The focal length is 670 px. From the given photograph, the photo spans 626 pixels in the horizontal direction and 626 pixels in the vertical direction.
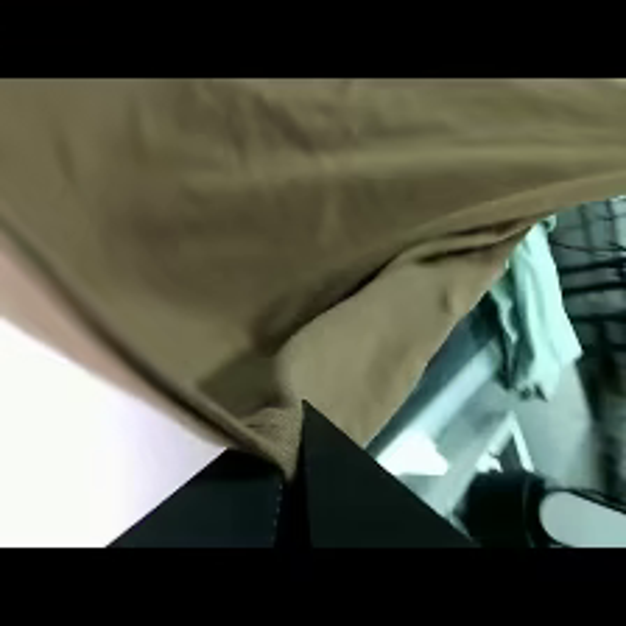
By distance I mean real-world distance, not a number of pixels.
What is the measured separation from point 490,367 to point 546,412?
202mm

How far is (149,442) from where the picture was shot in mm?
489

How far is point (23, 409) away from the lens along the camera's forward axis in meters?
0.41

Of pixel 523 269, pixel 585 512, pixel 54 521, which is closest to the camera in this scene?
pixel 54 521

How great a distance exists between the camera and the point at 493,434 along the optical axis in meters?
0.89

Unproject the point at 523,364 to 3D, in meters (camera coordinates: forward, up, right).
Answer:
(0.971, -0.059, 0.336)

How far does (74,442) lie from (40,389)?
4.4cm

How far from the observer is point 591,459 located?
1.22 metres

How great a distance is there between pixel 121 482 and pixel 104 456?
2.3 cm

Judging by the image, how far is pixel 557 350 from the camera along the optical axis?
3.323ft

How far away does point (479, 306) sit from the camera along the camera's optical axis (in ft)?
3.08

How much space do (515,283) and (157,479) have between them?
24.58 inches

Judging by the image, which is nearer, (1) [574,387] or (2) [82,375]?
(2) [82,375]

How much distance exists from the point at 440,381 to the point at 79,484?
50.2 centimetres

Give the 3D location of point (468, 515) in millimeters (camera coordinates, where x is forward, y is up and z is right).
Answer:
(773, -221, 203)

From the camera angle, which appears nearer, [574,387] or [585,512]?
[585,512]

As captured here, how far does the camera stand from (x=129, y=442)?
1.563 ft

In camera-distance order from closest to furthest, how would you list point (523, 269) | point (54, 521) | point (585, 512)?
point (54, 521) < point (585, 512) < point (523, 269)

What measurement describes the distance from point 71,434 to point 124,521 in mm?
75

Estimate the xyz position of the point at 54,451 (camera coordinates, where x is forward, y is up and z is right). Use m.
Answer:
(0.432, -0.082, -0.153)

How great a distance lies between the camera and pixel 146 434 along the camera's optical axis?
0.49m

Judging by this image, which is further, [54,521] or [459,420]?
[459,420]

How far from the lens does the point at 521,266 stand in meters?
0.92
